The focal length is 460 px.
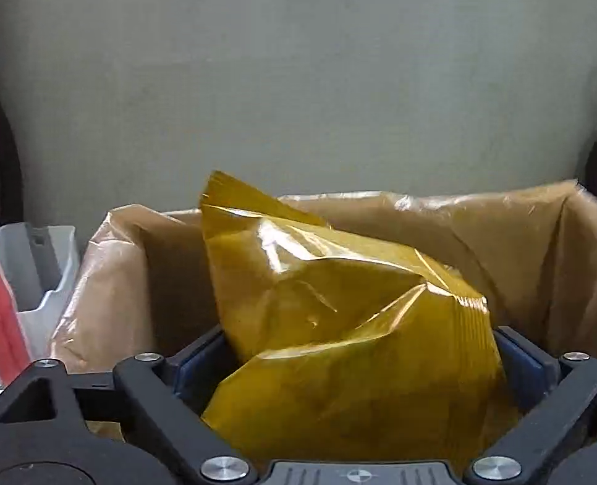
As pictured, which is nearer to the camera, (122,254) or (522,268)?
(122,254)

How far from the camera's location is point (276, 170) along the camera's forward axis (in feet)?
4.35

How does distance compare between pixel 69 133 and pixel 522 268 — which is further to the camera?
pixel 69 133

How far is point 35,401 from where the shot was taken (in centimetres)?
8.1

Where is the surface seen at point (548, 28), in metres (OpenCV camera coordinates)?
(0.812, -0.718, 1.254)

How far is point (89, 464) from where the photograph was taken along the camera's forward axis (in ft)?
0.20

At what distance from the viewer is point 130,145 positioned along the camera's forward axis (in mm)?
1182

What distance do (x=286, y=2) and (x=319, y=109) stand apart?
1.044 feet

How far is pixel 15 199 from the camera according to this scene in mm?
1043

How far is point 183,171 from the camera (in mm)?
1257

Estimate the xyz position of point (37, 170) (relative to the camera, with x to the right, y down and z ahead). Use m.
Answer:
(-0.740, -0.190, 1.141)

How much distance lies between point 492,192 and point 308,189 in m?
0.68

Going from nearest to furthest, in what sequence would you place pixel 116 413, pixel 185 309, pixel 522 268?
pixel 116 413
pixel 185 309
pixel 522 268

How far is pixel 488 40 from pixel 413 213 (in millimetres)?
1273

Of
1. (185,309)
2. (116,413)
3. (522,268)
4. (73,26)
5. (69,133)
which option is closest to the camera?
(116,413)

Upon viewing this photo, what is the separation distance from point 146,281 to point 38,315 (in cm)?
61.7

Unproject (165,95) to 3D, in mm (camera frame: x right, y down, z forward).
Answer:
(-358, -379, 1140)

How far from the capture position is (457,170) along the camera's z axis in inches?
57.70

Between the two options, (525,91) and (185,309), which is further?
(525,91)

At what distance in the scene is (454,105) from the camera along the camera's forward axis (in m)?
1.34

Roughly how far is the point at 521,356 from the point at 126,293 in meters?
0.17

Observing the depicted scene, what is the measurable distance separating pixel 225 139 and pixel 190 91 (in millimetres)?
169

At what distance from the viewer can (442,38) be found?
1223 mm
